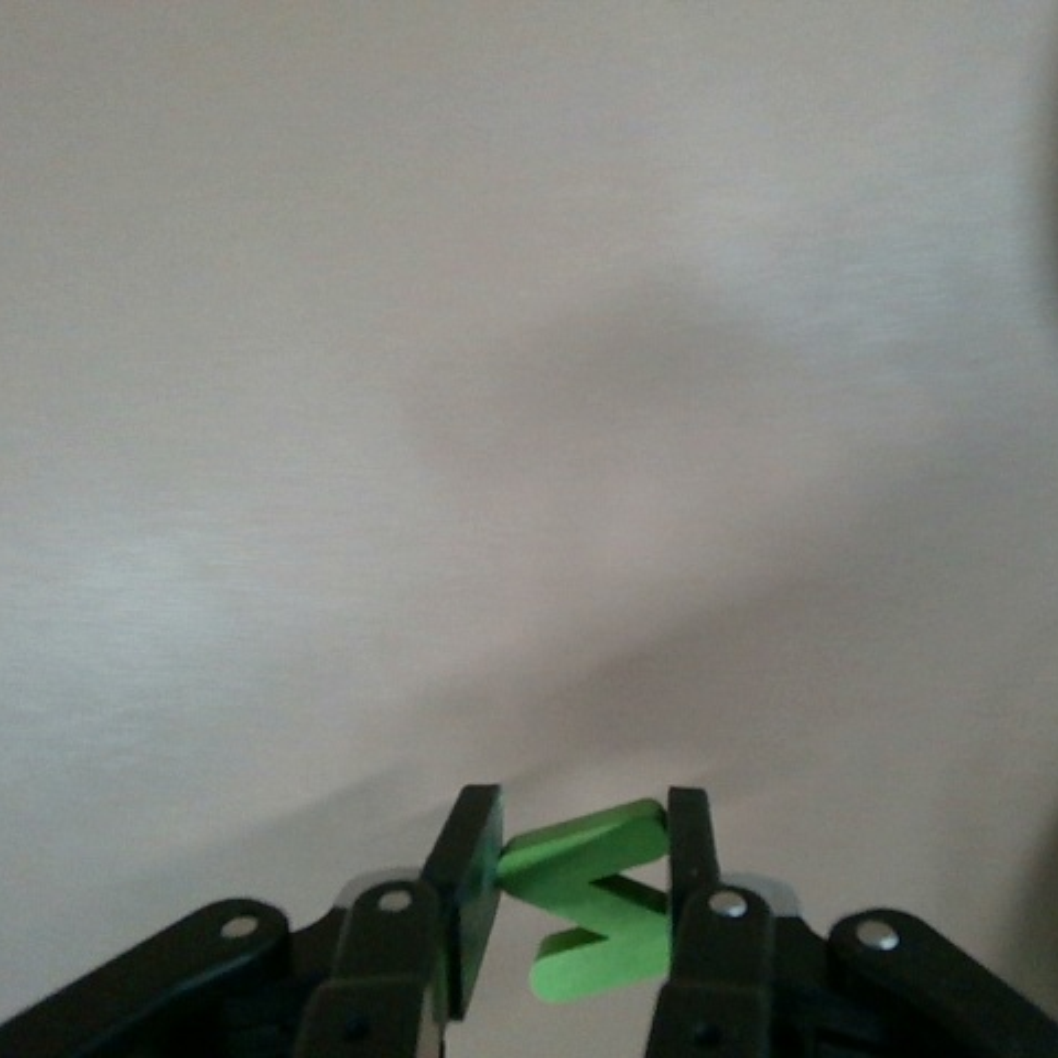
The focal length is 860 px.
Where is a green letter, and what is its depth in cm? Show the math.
Position in the image: (596, 884)
Edges: (572, 821), (621, 986)
Size in the image = √((621 − 572)² + (986 − 821)²) = 172 px
Physical size ≈ 3.2 cm
Depth = focal length × physical size / size in the image = 860 × 3.2 / 172 = 16.0 cm
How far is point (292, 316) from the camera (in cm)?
18.7
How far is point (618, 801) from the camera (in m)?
0.204
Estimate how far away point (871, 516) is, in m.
0.207
